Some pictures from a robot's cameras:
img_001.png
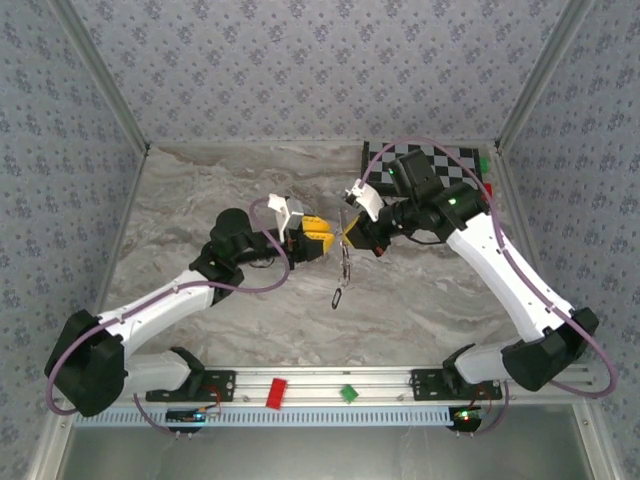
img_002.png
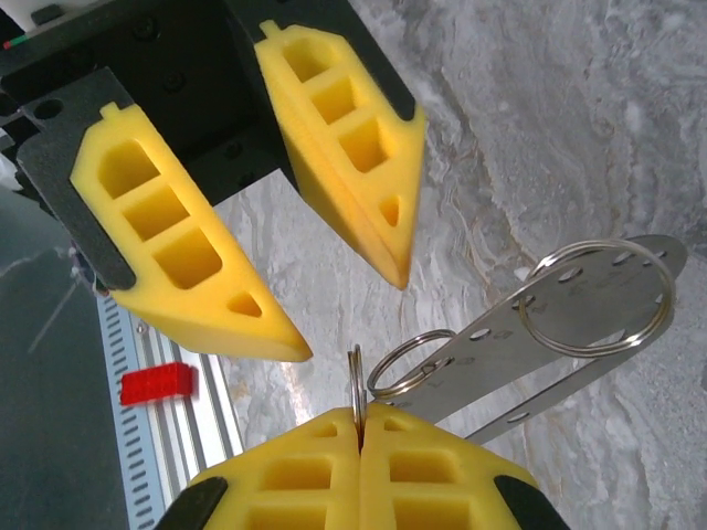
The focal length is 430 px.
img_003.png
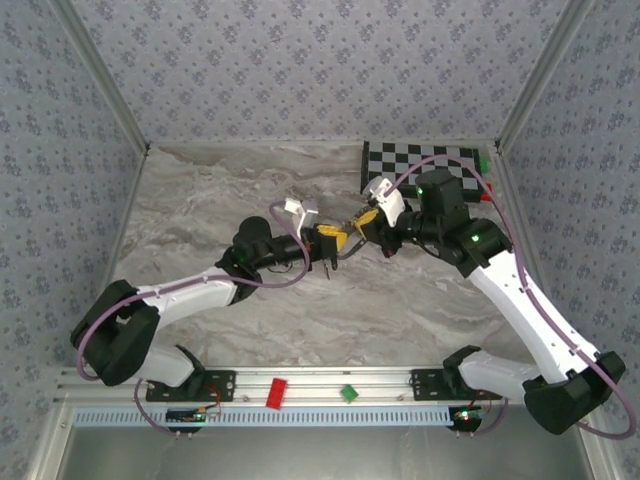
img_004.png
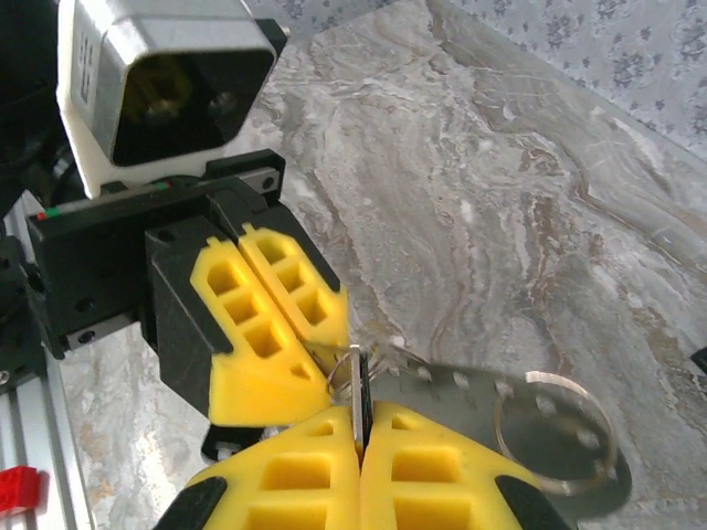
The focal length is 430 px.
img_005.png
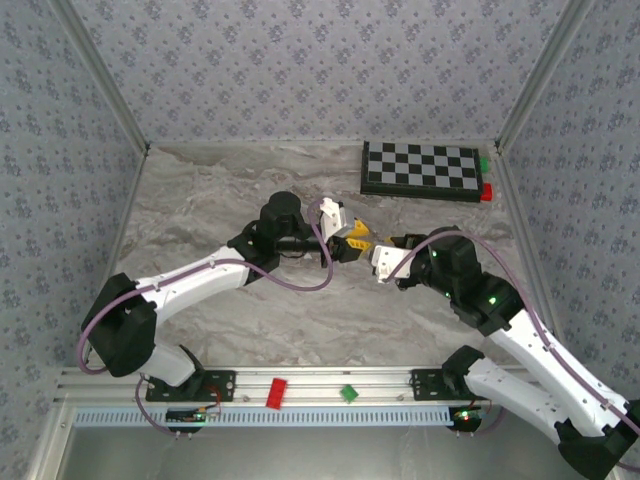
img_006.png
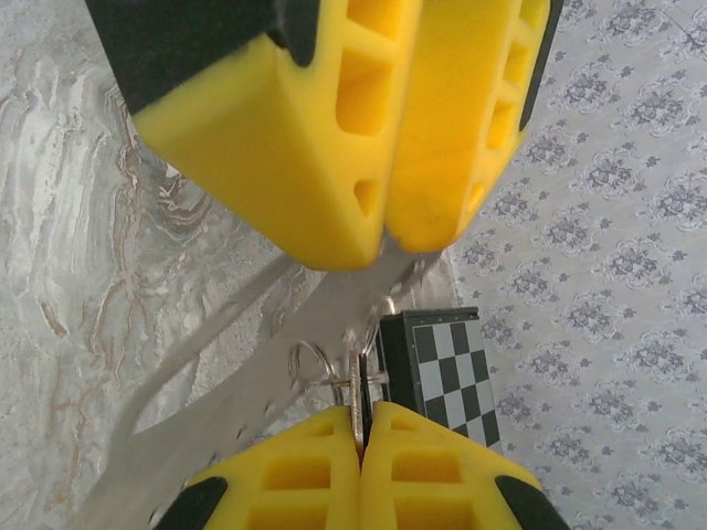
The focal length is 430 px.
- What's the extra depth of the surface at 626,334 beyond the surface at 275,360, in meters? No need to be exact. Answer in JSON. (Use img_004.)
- {"estimate_m": 0.27}
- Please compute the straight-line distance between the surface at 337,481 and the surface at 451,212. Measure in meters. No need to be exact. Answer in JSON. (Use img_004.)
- {"estimate_m": 0.45}
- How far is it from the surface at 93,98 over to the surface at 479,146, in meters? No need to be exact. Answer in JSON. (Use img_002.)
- {"estimate_m": 0.38}
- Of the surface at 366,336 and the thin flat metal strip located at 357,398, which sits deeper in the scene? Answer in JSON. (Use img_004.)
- {"estimate": "surface at 366,336"}
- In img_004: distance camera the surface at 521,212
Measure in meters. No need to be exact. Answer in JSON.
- {"estimate_m": 0.48}
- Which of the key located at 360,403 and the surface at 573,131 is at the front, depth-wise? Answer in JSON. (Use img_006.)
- {"estimate": "key located at 360,403"}
